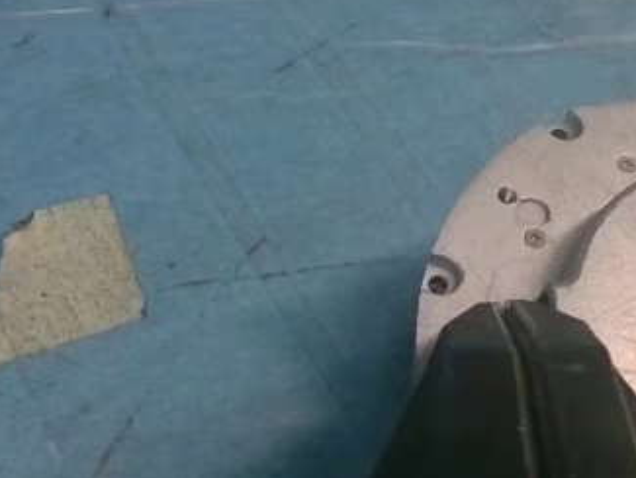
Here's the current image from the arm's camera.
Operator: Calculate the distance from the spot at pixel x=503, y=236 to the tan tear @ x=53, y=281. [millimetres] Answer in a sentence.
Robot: The distance is about 71 mm.
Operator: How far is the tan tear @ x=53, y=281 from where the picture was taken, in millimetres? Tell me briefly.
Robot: Around 128 mm.
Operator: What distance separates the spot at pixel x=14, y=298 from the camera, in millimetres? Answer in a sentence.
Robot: That's 124 mm.
